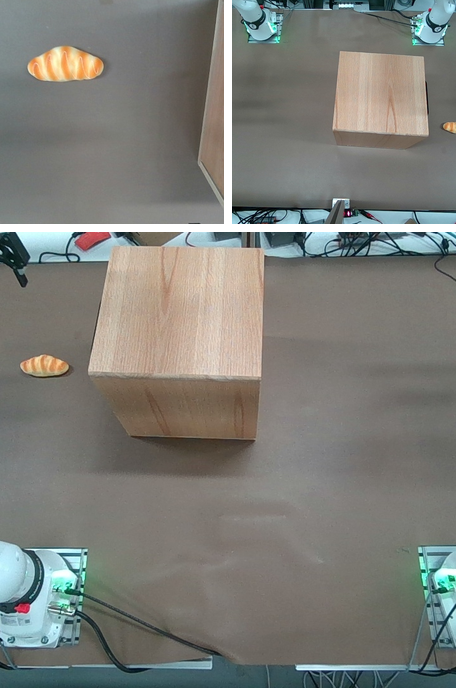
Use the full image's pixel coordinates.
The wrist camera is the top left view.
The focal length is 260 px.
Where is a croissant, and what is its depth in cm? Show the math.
Pixel: (65, 64)
Endpoints: (28, 63), (103, 63)
Span in the image = 103 - 28 = 75 px
Actual span ≈ 13.5 cm
Depth = focal length × actual span / span in the image = 260 × 13.5 / 75 = 46.8 cm
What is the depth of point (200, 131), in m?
0.548
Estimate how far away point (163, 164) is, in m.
0.572
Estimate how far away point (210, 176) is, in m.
0.484
